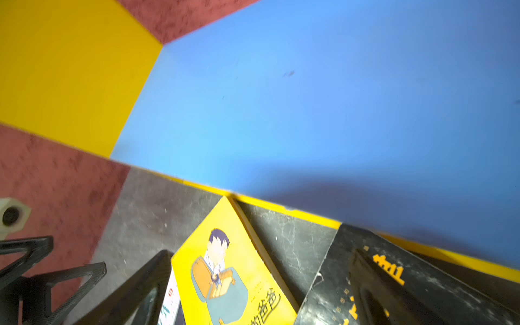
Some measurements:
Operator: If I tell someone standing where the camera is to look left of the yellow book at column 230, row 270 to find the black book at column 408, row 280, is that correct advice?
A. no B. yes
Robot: A. no
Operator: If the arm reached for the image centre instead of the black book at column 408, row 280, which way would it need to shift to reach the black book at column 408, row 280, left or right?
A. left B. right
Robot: B. right
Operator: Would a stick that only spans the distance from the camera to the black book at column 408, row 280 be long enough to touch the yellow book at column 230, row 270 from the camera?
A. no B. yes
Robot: A. no
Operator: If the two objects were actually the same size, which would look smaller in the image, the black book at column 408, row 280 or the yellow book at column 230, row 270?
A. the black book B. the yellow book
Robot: B. the yellow book
